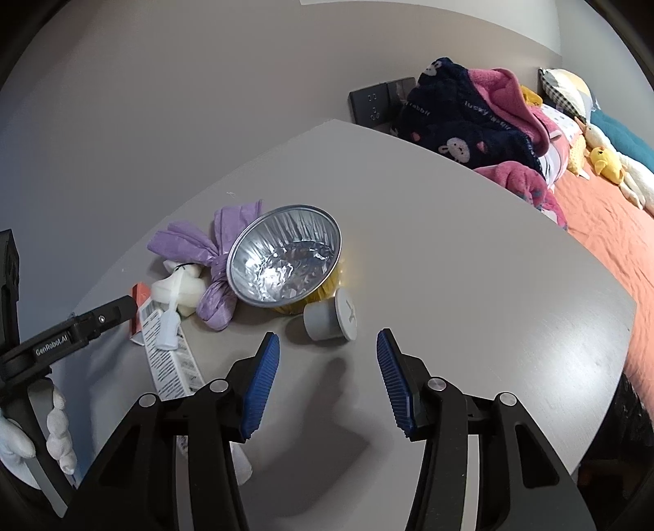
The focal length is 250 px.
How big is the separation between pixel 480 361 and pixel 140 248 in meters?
0.40

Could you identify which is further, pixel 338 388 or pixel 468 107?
pixel 468 107

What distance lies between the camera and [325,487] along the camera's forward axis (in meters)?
0.10

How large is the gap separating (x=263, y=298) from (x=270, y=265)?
0.03 meters

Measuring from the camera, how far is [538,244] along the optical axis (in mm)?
155

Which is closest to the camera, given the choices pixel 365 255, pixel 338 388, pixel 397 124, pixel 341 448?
pixel 341 448

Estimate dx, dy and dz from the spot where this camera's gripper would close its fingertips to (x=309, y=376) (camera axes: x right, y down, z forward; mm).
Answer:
(-13, 26, 16)

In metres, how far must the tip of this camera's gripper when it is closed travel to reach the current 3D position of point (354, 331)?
0.02

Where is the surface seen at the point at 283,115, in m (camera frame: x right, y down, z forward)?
(-0.068, -0.241, 0.321)

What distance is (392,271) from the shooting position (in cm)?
17.5

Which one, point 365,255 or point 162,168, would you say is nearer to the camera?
point 365,255

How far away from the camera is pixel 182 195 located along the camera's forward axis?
1.011 ft

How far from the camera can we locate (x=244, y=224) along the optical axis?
9.08 inches

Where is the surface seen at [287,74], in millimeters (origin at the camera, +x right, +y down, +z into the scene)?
(-59, -291, 275)

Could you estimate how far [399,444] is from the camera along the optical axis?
4.36 inches

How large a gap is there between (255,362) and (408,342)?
0.10m

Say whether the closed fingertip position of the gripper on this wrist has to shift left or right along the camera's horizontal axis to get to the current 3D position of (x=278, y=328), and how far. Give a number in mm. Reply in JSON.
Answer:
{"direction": "left", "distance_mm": 36}

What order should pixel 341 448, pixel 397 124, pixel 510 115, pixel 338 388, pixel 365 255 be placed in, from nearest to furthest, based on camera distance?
pixel 341 448
pixel 338 388
pixel 365 255
pixel 510 115
pixel 397 124

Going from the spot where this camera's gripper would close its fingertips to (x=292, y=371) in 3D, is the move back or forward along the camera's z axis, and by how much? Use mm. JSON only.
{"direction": "forward", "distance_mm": 20}

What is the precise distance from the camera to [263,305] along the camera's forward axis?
146 millimetres

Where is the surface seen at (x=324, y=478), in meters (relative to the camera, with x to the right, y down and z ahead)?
(-0.002, 0.115, 0.106)

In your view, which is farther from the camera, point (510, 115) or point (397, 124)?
point (397, 124)

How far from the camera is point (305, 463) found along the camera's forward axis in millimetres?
114

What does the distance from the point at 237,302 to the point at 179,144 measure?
243 mm

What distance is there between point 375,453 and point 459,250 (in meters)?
0.15

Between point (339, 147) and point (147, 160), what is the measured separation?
0.26 metres

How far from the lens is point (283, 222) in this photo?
0.18m
